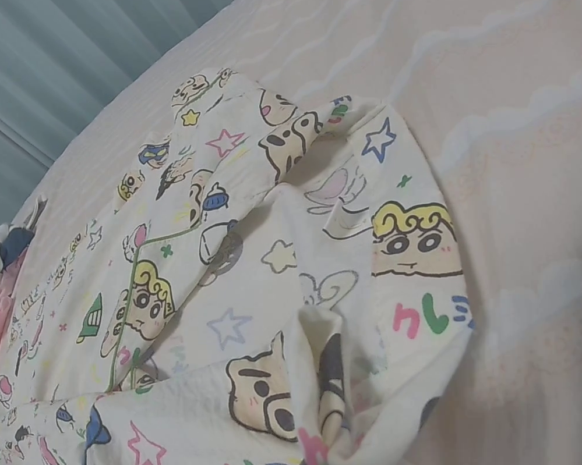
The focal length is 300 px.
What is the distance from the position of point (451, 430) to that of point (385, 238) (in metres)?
0.074

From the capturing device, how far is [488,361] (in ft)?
0.262

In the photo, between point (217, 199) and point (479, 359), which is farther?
point (217, 199)

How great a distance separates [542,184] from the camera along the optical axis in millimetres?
96

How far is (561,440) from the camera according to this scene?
5.4 cm

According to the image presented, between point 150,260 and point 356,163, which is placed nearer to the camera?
point 356,163

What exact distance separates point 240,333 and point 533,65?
8.22 inches

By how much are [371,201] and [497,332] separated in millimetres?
77

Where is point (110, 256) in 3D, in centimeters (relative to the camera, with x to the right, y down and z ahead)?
(-18.0, 1.8, 28.3)

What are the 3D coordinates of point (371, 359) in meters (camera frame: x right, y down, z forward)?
(0.028, 0.044, 0.095)

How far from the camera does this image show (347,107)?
0.563 feet

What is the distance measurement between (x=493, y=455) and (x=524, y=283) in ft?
0.196

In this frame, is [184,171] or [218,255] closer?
[218,255]

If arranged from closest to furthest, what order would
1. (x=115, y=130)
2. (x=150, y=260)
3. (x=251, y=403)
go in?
(x=251, y=403), (x=150, y=260), (x=115, y=130)

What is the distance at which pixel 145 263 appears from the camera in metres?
0.198

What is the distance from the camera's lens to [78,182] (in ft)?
1.976

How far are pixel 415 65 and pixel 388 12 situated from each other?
8.2 cm

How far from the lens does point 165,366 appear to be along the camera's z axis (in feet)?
0.551

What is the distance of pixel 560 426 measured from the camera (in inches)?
2.24

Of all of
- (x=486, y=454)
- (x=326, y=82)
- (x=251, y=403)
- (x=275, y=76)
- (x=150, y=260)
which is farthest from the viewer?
(x=275, y=76)

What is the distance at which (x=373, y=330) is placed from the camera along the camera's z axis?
0.323 feet

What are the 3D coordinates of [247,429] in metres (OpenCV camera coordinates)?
(-0.019, 0.073, 0.099)

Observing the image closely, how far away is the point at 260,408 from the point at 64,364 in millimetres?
247
